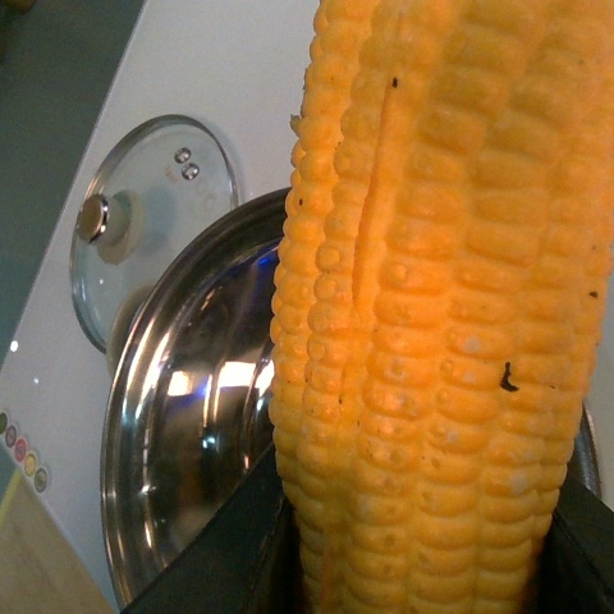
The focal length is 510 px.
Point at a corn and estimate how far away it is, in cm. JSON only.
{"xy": [447, 307], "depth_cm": 6.0}
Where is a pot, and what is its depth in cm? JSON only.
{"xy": [154, 385], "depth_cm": 25.2}
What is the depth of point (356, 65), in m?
0.064
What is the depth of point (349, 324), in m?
0.064
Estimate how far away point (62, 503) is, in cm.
51.3
